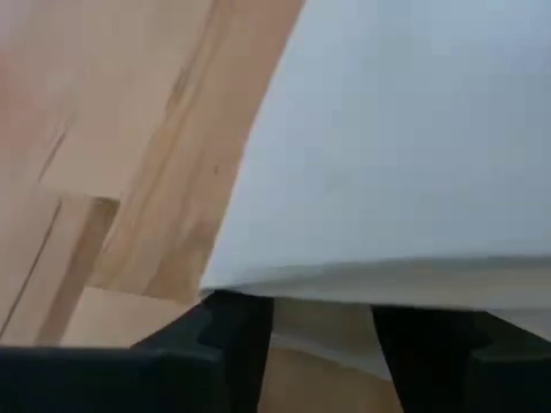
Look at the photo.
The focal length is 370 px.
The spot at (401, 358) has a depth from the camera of 8.2 centimeters.
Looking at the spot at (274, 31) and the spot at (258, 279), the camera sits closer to the spot at (258, 279).
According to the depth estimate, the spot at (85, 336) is 11.0 centimeters from the camera.
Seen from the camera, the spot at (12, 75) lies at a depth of 16.8 centimeters.
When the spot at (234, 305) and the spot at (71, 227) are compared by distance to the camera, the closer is the spot at (234, 305).
